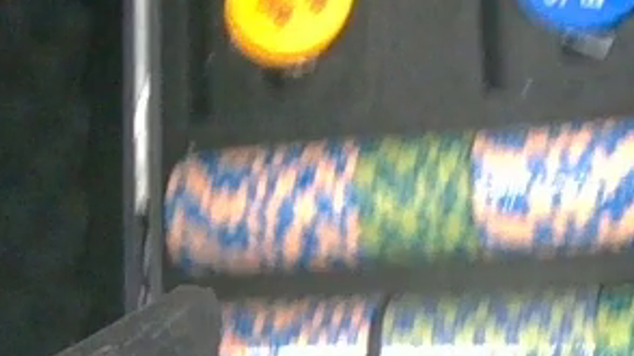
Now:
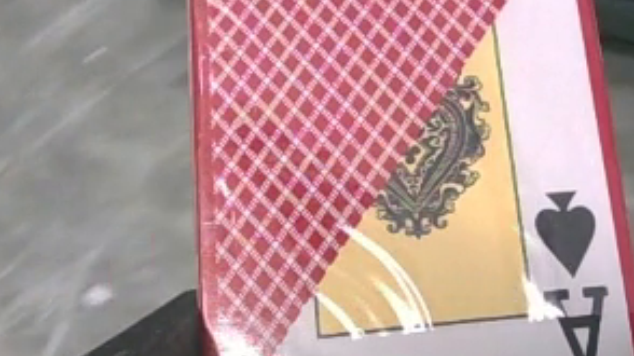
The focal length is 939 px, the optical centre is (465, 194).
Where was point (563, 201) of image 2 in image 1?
out of view
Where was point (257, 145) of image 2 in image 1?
out of view
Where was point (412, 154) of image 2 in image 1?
out of view
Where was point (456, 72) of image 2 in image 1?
out of view
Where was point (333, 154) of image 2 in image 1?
out of view
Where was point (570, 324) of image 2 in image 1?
out of view
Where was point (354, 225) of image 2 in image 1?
out of view
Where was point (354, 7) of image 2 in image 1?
out of view
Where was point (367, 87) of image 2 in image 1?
out of view
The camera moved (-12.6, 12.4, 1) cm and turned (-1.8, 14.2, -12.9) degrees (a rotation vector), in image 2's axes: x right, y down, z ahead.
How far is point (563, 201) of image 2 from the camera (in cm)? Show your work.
Same point in image 1: out of view, so can't triangulate
Depth by eye: about 14.7 cm
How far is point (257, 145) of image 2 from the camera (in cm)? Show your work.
Same point in image 1: out of view, so can't triangulate
Depth by eye: about 14.5 cm
